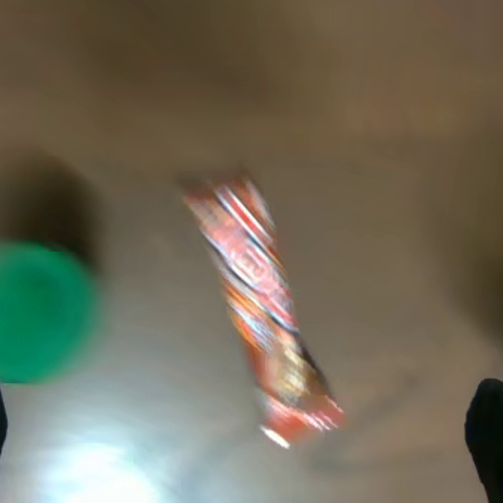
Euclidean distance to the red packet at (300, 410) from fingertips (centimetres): 26.2
